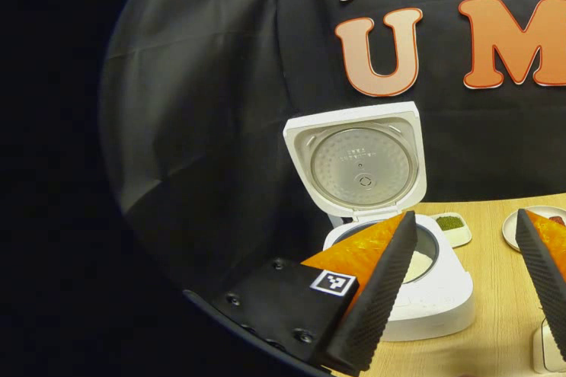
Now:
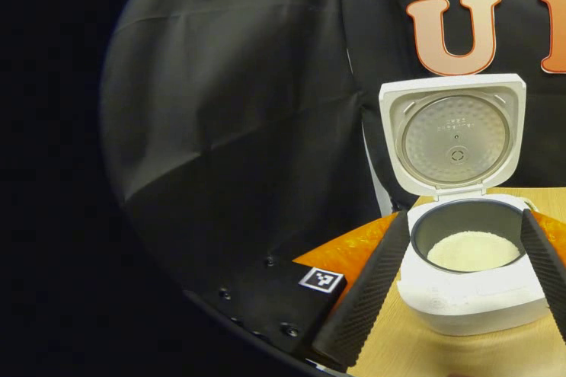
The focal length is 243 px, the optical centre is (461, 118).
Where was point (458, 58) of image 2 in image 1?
[384, 78]
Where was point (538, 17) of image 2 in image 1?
[460, 31]
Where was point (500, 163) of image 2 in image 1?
[410, 186]
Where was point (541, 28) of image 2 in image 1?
[463, 43]
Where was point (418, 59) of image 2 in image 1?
[348, 81]
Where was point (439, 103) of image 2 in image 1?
[337, 136]
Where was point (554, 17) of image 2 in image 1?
[475, 30]
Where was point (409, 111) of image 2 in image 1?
[312, 144]
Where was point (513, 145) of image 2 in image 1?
[418, 170]
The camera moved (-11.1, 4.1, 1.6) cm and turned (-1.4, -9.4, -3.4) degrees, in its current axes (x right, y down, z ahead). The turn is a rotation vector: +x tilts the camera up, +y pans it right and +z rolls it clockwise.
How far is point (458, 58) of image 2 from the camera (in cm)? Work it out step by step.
In image 1: (384, 78)
Lens distortion: too large to triangulate
Depth ≈ 79.9 cm
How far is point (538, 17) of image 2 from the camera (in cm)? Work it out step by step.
In image 1: (460, 31)
Lens distortion: too large to triangulate
Depth ≈ 65.7 cm
